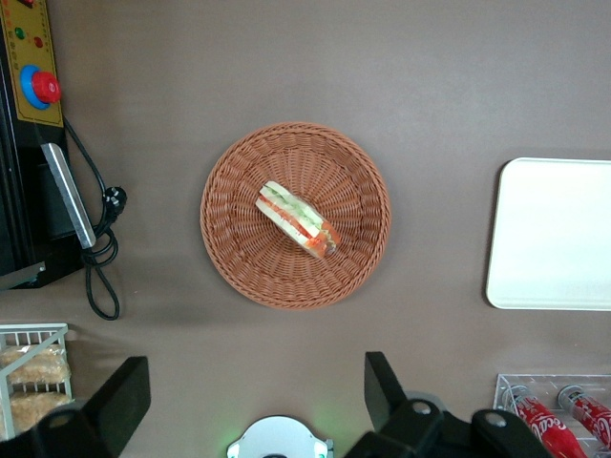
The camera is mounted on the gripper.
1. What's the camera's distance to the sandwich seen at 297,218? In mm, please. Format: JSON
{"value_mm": 519}
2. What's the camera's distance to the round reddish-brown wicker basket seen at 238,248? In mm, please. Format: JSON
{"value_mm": 620}
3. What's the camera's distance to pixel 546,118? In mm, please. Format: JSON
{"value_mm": 609}
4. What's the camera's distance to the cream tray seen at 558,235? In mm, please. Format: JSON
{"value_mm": 640}
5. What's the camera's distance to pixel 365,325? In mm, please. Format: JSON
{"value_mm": 666}
